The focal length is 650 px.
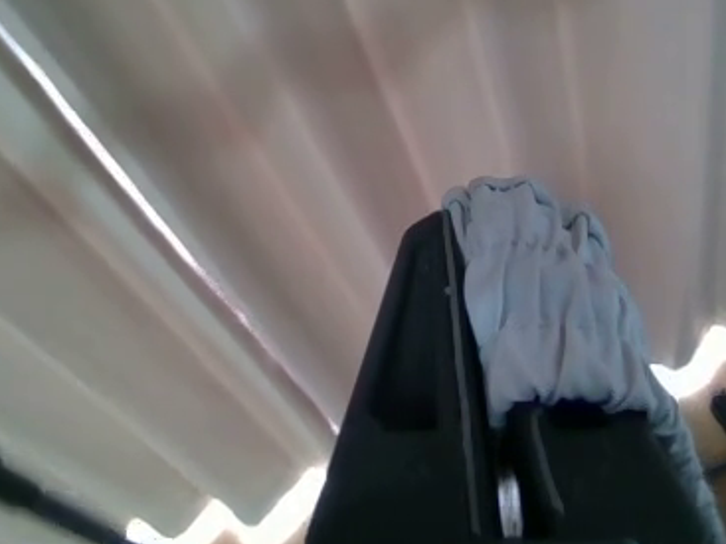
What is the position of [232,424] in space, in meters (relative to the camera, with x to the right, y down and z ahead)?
(-0.212, 0.249, 1.102)

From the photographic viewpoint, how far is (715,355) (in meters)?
1.14

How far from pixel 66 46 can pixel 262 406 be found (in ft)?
2.10

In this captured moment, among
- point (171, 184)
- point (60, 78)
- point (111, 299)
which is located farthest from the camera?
point (111, 299)

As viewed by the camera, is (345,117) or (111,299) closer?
(345,117)

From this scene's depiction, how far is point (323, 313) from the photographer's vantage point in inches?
36.63

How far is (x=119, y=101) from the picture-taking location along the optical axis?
627mm

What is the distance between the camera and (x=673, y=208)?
33.50 inches

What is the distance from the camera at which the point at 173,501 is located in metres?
1.25

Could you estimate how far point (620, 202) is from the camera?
859 millimetres

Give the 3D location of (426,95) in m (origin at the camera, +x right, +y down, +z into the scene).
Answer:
(0.070, -0.192, 0.697)

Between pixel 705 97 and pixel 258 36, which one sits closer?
pixel 258 36

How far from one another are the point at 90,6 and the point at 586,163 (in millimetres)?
581

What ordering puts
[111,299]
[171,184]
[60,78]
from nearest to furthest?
[60,78]
[171,184]
[111,299]

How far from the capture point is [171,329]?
3.061 ft

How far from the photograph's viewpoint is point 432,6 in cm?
60.8

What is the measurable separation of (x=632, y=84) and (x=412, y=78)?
257 mm

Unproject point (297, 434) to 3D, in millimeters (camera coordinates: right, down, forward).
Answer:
(-105, 267, 1101)

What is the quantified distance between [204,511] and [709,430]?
37.45 inches

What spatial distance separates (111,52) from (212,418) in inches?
24.97

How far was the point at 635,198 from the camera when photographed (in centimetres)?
85.0

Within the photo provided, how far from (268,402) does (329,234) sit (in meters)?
0.35
